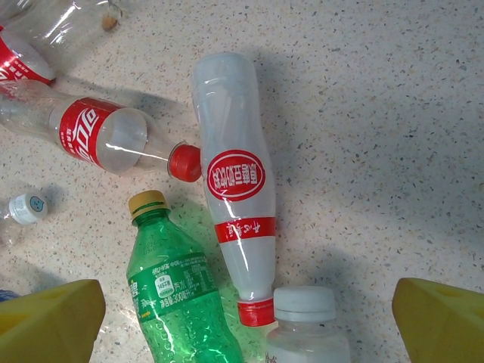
| the white bottle at pixel (234,197) long side | 201 mm |
| depth at the white bottle at pixel (234,197) | 208 mm |
| the green bottle at pixel (181,302) camera depth | 196 mm |
| the red-labelled bottle at pixel (98,140) vs the white-capped bottle at pixel (306,333) nearer camera | the white-capped bottle |
| est. distance the white bottle at pixel (234,197) to the white-capped bottle at pixel (306,333) | 97 mm |
